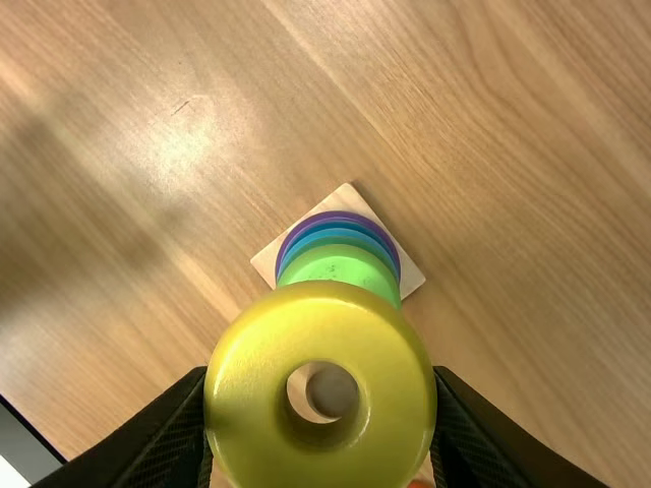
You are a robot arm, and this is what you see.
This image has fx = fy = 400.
<question>Guess how far the surface at (15, 119) is from the lens. Say it as you would aloud.</question>
<answer>two hundred seventy-three millimetres</answer>
<question>What's the distance from my viewpoint to the surface at (473, 153)? Say it as you would aloud.</question>
<answer>two hundred sixty-six millimetres</answer>
<question>Guess how far the surface at (475, 136) is from the lens. Say it as you would aloud.</question>
<answer>two hundred sixty-five millimetres</answer>
<question>what is distance between the surface at (15, 119) and the surface at (473, 153)
Say it as you would aloud.</question>
<answer>three hundred eighteen millimetres</answer>
<question>Depth to the surface at (548, 412), please. Say it as you would aloud.</question>
<answer>two hundred eighty-eight millimetres</answer>
<question>Tell me the distance from the camera to the surface at (638, 202). Say it as you would aloud.</question>
<answer>two hundred sixty-six millimetres</answer>
<question>Find the real distance, not the image one, between the surface at (548, 412) and the surface at (638, 202). Say it as you would aloud.</question>
<answer>one hundred sixty-one millimetres</answer>
